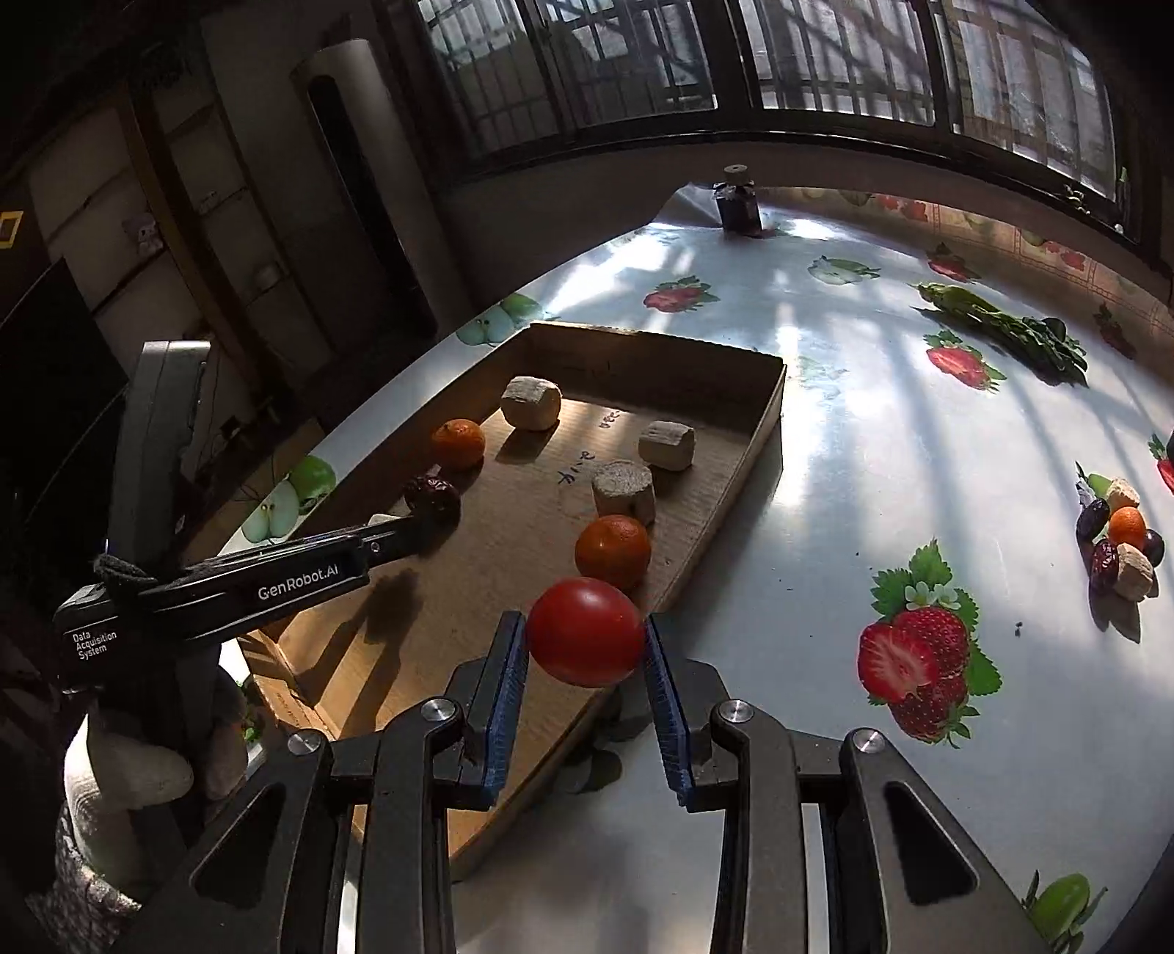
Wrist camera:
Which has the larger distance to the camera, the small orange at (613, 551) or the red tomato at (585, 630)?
The small orange.
